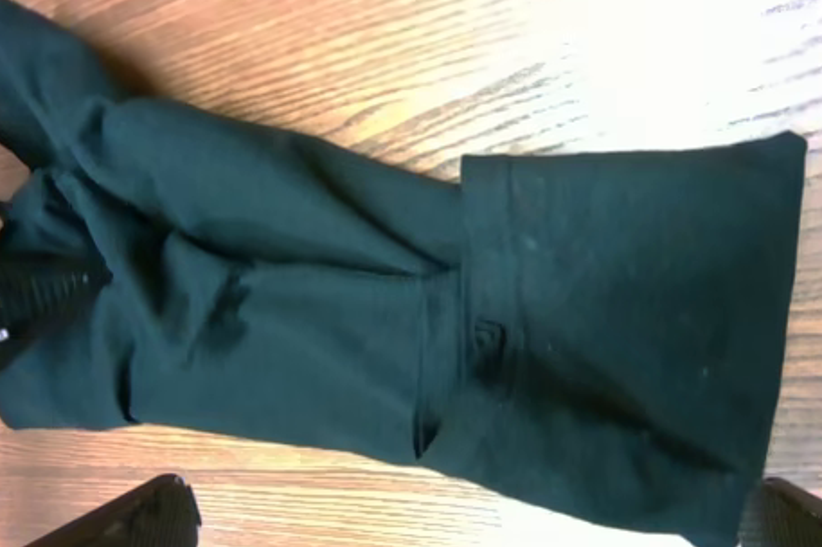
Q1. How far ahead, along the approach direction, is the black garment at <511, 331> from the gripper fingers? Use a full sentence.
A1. Along where the gripper points, the separation between its tips and the black garment at <511, 331> is 171 mm.

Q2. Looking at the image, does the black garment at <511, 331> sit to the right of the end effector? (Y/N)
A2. Y

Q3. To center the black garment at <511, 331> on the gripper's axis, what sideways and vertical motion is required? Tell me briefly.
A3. Go 19 mm to the right and 59 mm down.

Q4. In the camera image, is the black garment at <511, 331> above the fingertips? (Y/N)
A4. Y.

